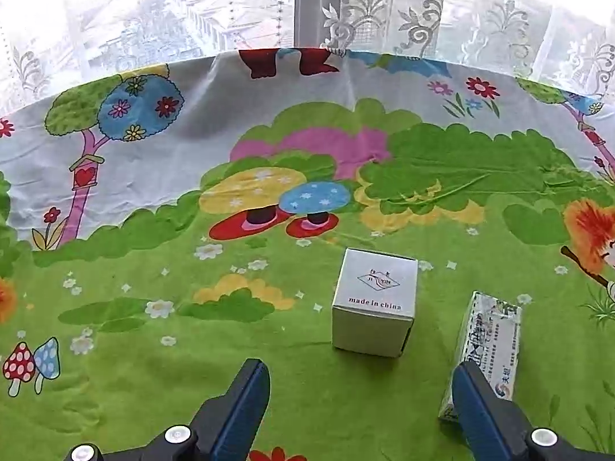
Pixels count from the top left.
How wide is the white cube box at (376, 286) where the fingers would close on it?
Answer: 3.9 cm
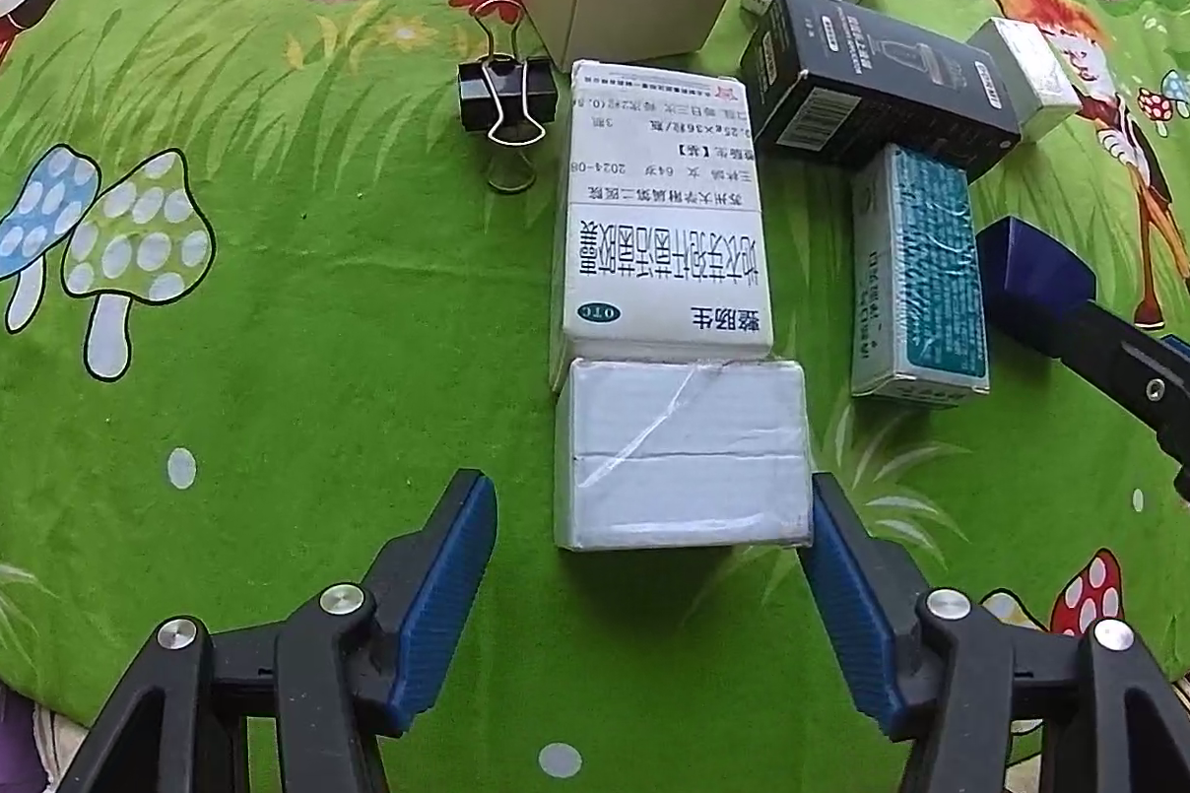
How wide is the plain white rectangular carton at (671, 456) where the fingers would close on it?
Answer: 3.2 cm
